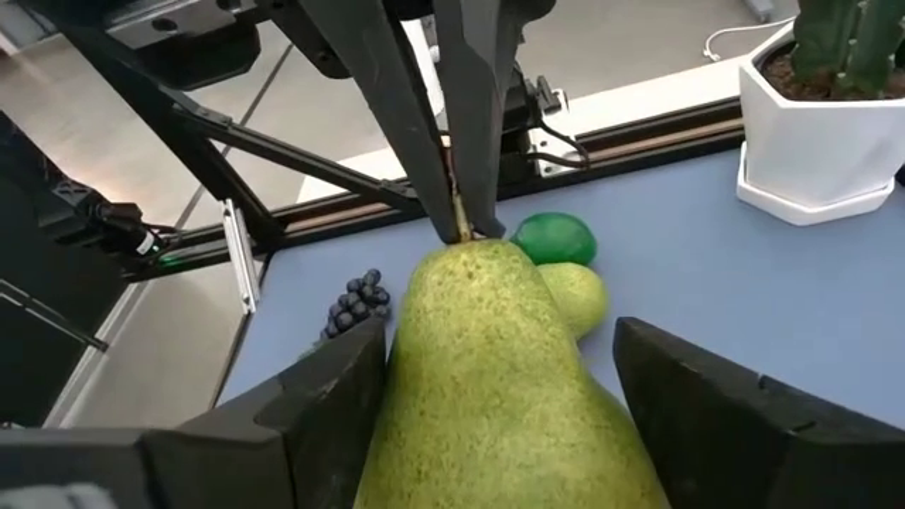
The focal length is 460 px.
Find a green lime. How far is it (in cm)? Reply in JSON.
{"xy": [555, 238], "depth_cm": 44.8}
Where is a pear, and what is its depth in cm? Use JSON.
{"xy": [504, 433], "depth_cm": 7.6}
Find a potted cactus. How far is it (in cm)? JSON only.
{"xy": [822, 84], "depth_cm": 36.4}
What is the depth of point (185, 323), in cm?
198.6
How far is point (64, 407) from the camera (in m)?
1.83
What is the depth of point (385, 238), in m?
0.61
